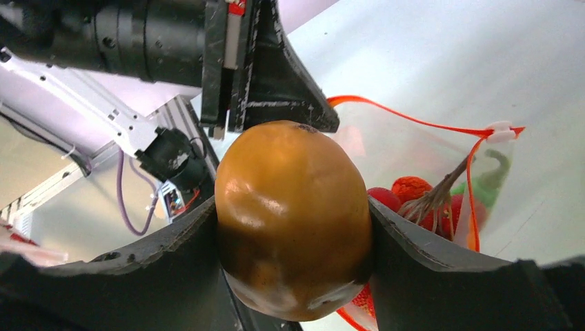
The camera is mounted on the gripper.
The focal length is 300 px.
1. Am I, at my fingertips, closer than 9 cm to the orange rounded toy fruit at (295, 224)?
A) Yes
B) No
A) Yes
